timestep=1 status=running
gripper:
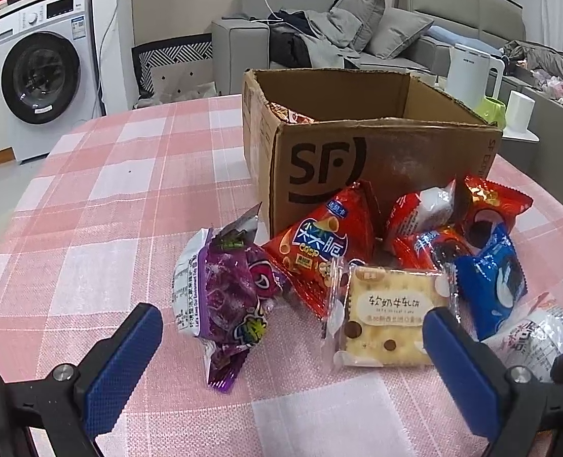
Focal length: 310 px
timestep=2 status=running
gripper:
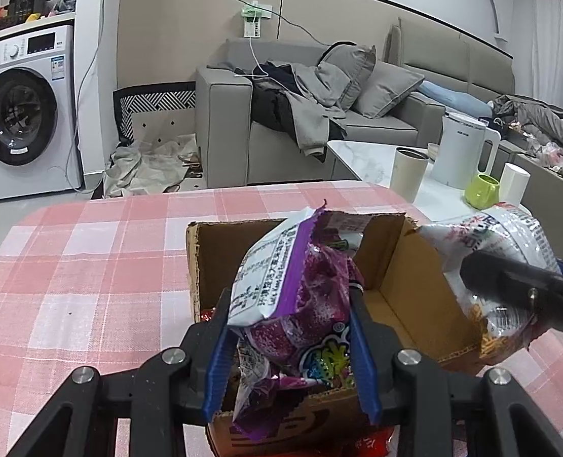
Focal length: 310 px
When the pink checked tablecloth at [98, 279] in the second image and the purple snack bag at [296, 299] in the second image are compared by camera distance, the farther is the pink checked tablecloth.
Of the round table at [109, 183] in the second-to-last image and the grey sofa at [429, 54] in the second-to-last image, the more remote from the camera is the grey sofa.
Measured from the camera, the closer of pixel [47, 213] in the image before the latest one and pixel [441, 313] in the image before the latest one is pixel [441, 313] in the image before the latest one.
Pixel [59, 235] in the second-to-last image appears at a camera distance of 0.321 meters.
